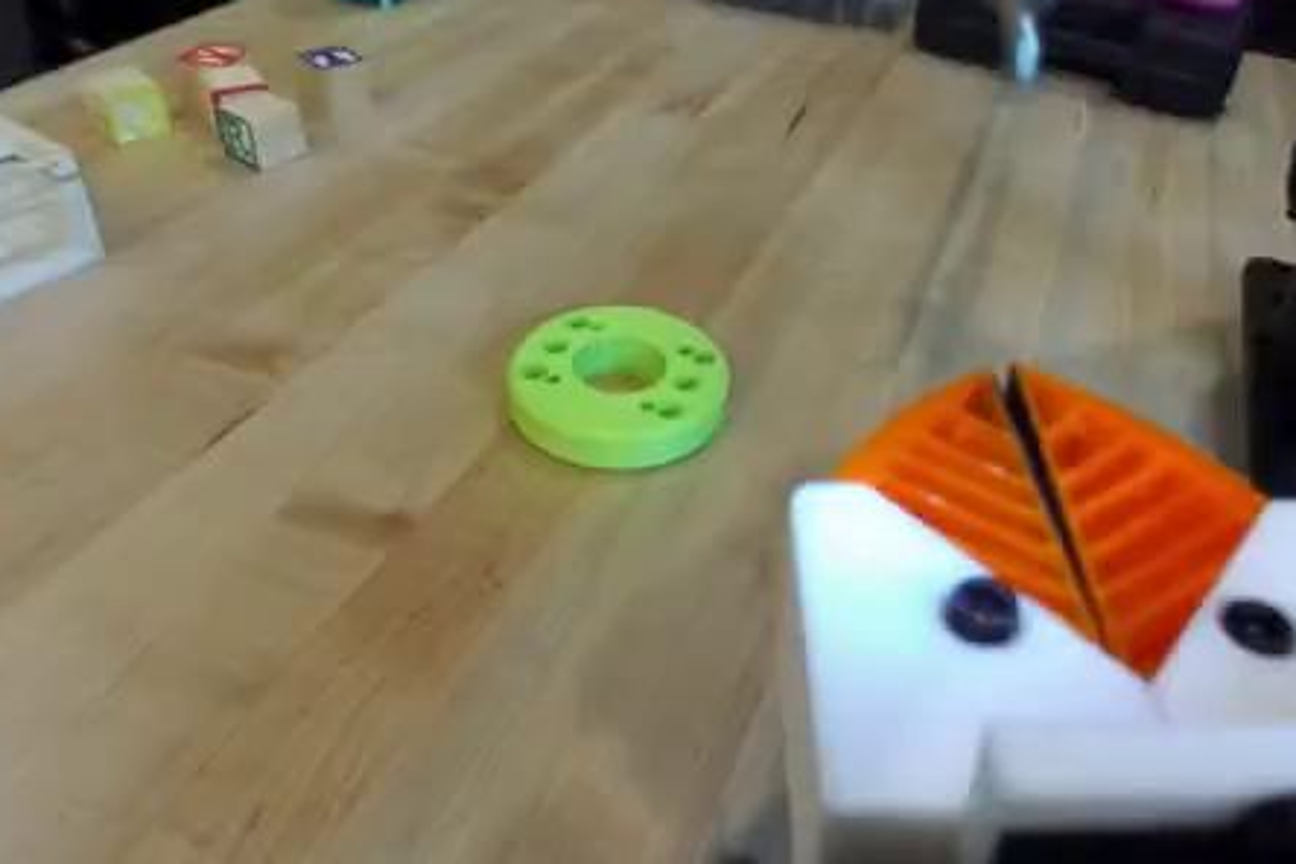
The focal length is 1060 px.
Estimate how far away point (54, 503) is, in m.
0.366
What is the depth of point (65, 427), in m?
0.397
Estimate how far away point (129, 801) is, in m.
0.285
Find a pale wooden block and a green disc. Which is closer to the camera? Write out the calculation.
Pale wooden block: pixel (255, 121), depth ≈ 55.2 cm
Green disc: pixel (620, 378), depth ≈ 44.8 cm
Compare the depths: 44.8 < 55.2
Answer: green disc
